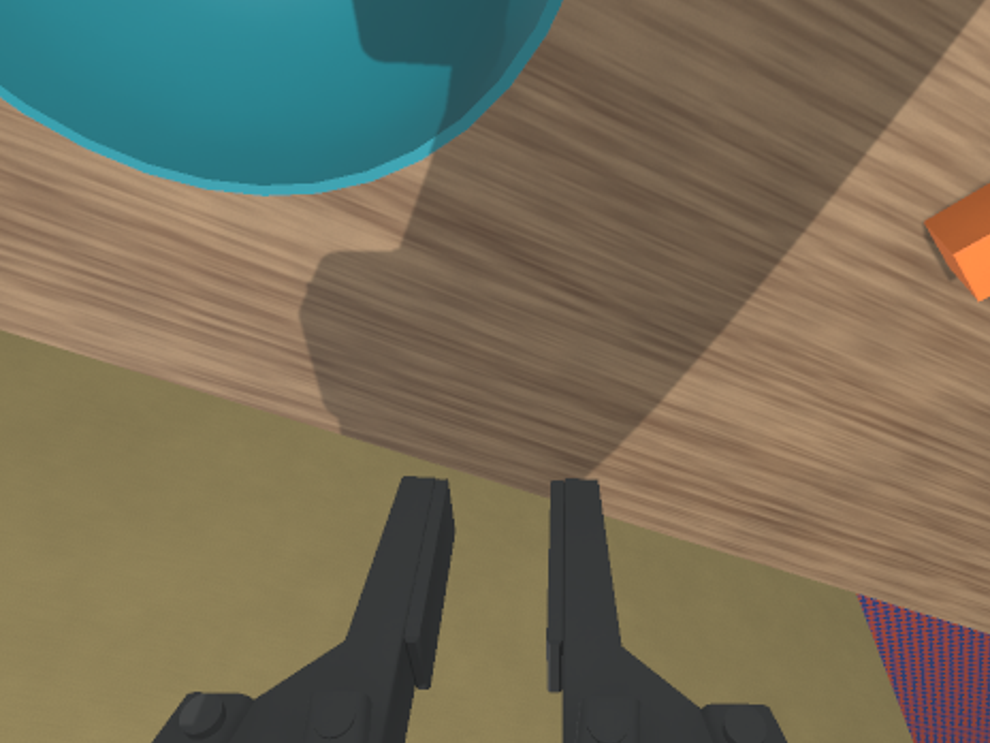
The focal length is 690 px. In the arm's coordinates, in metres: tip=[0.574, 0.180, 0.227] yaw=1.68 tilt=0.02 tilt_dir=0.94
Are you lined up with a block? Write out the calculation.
Block: pixel (988, 240)
Spot straight below the gripper: (530, 138)
Error right in the picture ≈ 0.156 m
Error up in the picture ≈ -0.026 m
Picture right, in the arm's axes = (cos(yaw), sin(yaw)) = (cos(1.68), sin(1.68)) = (-0.109, 0.994)
Picture up, in the arm's axes = (-sin(yaw), cos(yaw)) = (-0.994, -0.109)
Move = error right × picture right + error up × picture up = 0.156 × (-0.109, 0.994) + (-0.026) × (-0.994, -0.109) = (0.009, 0.158) m
Target = tip + move = (0.574, 0.180) + (0.009, 0.158) = (0.583, 0.338) m
Distance to move = √(0.009² + 0.158²) = 0.158 m
Lined up (within 0.02 m)? 0.158 ≥ 0.02, so no
